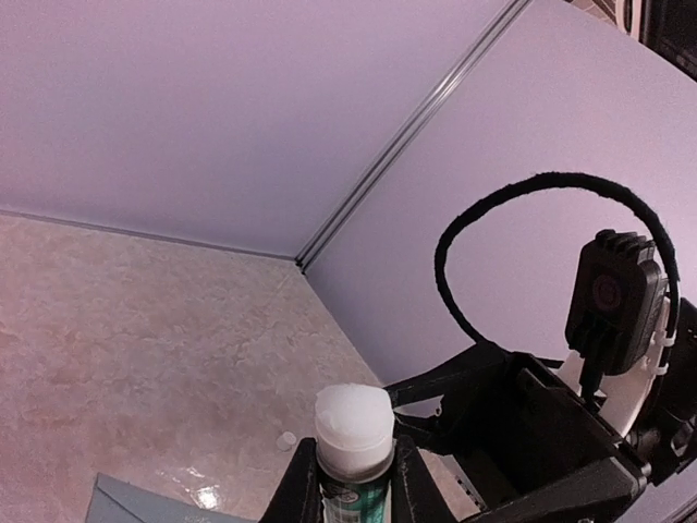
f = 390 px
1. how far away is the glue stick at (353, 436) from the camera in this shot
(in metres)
0.068 metres.
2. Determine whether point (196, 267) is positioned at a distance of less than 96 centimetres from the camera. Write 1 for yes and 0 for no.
1
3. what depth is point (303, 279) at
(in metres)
It's roughly 0.890 metres from the lens.
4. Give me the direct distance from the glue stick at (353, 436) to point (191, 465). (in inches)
Roughly 15.4 inches in a straight line.
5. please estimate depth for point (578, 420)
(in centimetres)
Maybe 13.5 centimetres.
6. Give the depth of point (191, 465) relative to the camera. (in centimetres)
36.0 centimetres, roughly.
